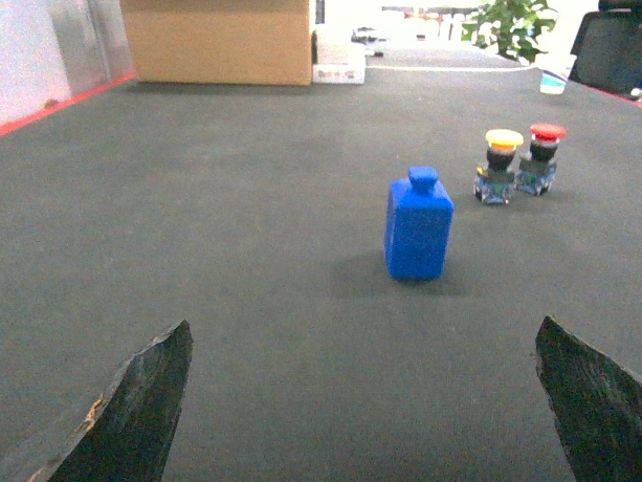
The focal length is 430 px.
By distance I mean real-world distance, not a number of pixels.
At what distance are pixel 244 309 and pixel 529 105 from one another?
90.2 centimetres

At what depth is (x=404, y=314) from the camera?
0.33 metres

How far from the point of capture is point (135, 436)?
0.251 feet

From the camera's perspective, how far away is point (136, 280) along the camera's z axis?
36.9 centimetres

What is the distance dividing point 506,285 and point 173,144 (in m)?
0.56

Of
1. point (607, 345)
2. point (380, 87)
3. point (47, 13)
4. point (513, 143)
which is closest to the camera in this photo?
point (607, 345)

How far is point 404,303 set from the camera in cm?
33.9

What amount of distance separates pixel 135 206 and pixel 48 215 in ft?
0.30

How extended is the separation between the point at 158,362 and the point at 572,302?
348 millimetres

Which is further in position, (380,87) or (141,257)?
(380,87)

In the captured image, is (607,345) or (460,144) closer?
(607,345)

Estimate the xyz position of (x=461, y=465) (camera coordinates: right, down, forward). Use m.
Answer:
(0.077, 0.124, 0.229)

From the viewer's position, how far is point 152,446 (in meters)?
0.08

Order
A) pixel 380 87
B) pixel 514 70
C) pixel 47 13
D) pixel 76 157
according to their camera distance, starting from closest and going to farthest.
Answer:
pixel 76 157 → pixel 47 13 → pixel 380 87 → pixel 514 70

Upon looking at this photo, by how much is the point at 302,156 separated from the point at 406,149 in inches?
6.69

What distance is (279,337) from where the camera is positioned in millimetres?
308

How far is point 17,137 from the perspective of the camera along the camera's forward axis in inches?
28.29

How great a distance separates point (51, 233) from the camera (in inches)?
17.26

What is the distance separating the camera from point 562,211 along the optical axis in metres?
0.48

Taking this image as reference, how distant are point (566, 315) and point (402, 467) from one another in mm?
187

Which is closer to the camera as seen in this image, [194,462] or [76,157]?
[194,462]

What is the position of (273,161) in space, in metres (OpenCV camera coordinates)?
(-0.068, -0.116, 0.624)

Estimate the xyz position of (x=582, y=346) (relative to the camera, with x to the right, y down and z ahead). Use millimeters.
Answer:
(54, 22, 87)
